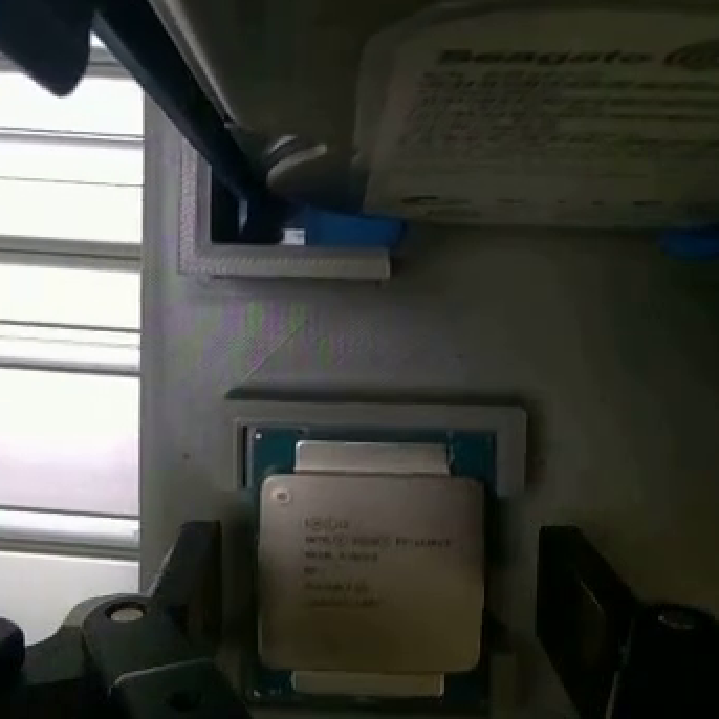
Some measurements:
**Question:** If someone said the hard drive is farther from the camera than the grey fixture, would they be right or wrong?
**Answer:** Wrong.

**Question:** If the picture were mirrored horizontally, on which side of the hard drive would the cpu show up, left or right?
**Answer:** Right.

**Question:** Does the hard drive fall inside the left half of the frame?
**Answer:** No.

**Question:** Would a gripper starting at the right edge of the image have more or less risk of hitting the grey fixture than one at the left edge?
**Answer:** More.

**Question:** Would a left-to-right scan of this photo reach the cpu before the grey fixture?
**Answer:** Yes.

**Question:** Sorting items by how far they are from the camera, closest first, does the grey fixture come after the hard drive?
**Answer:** Yes.

